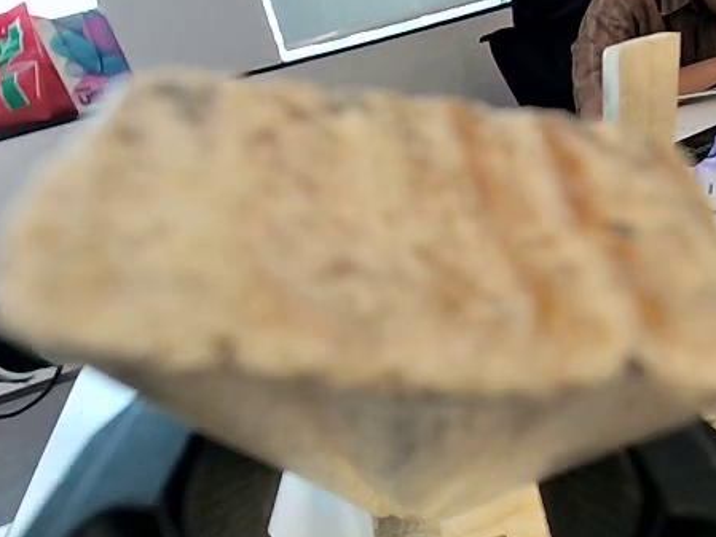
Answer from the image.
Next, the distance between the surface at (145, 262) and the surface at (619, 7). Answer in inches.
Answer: roughly 46.5in
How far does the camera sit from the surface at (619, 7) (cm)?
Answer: roughly 95.5cm
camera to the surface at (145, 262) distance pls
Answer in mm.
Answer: roughly 50mm
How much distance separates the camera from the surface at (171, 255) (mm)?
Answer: roughly 50mm
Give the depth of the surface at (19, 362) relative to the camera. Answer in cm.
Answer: roughly 40.9cm
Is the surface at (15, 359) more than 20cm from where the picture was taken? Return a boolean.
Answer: true
